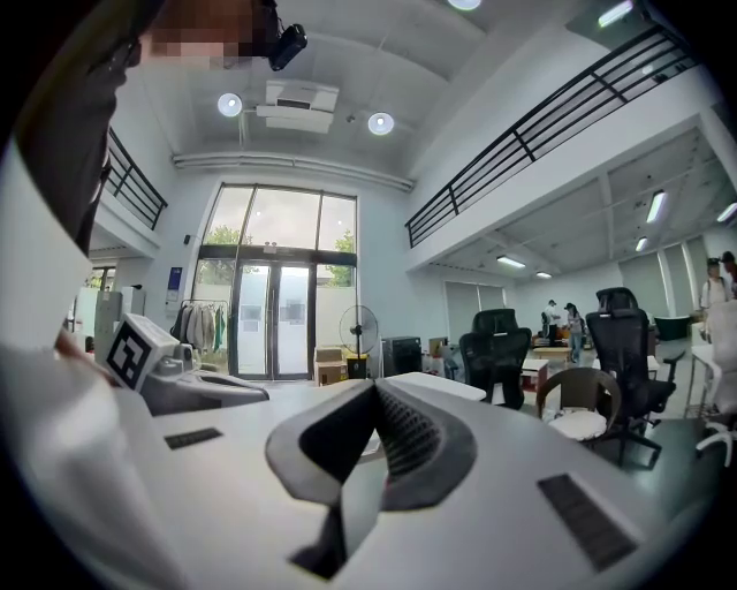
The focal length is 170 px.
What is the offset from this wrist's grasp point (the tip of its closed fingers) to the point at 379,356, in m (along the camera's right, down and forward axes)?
(0.077, 1.179, 3.132)

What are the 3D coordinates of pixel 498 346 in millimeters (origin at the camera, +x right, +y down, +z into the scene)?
(824, 359, 1002)

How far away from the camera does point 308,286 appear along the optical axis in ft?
11.890

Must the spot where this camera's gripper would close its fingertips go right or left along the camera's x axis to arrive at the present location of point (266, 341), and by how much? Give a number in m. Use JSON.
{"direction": "left", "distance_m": 2.204}

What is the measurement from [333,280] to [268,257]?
59.57 inches

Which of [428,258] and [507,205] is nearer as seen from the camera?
[507,205]

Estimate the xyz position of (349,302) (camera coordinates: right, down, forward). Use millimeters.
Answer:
(-600, 214, 3907)

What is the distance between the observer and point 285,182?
367.3 cm

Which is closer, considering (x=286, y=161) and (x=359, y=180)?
(x=286, y=161)

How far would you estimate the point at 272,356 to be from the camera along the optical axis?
10.128 feet

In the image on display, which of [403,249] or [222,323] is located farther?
[403,249]

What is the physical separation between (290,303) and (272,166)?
11.234 ft

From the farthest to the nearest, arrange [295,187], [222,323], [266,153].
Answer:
[295,187], [266,153], [222,323]

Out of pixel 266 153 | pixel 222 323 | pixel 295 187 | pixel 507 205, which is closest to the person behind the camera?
pixel 507 205

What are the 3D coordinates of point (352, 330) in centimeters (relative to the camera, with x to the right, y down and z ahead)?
(-37.7, 61.1, 280.1)

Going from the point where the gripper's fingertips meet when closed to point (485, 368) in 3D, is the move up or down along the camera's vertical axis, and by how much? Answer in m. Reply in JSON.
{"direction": "down", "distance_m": 0.478}

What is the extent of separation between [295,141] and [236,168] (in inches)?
65.76

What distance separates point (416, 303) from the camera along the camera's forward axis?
4.252 m

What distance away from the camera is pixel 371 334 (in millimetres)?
2923

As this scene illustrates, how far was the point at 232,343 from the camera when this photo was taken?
279.0cm

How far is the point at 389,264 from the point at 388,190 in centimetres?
236.1

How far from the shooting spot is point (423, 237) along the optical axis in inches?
157.93

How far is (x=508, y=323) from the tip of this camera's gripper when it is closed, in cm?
128.3

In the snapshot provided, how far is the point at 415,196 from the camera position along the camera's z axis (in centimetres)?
437.7

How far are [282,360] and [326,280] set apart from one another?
1.943 meters

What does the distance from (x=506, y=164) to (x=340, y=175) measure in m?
3.774

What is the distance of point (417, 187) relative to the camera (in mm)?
4283
